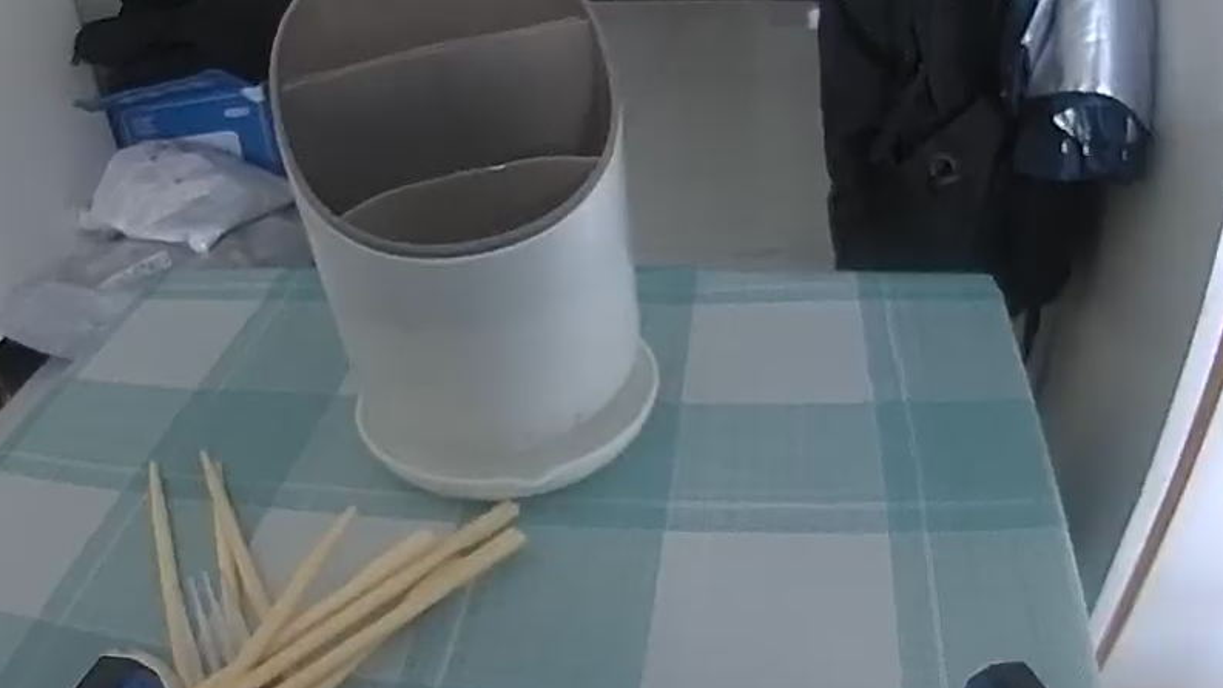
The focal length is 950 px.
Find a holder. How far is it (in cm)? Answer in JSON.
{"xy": [483, 310], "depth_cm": 28.8}
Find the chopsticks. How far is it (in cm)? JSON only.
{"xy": [313, 650], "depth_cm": 28.9}
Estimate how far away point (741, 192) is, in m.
1.462
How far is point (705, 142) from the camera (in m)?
1.636
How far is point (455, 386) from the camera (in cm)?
30.7
